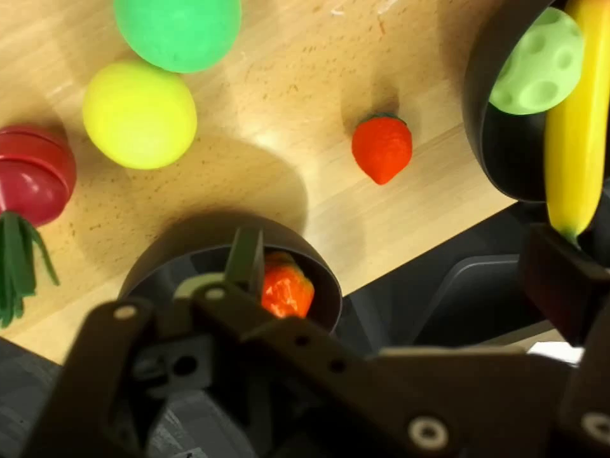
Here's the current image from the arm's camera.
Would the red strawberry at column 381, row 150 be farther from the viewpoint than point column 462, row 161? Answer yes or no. no
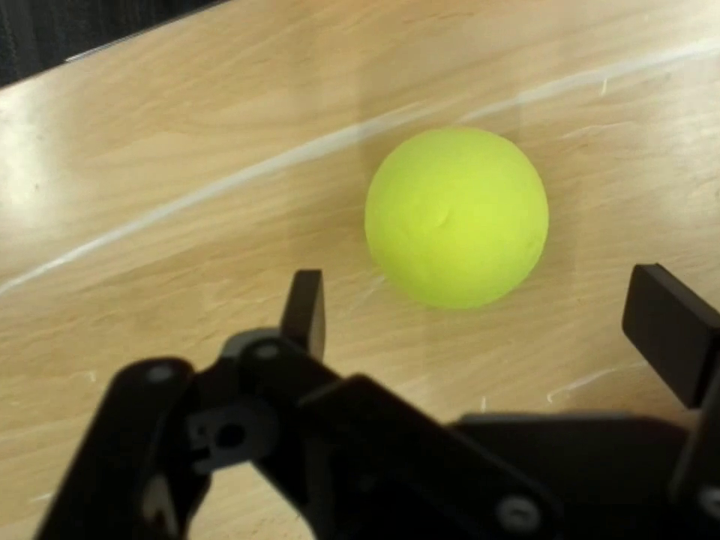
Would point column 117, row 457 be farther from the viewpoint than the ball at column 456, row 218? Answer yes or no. no
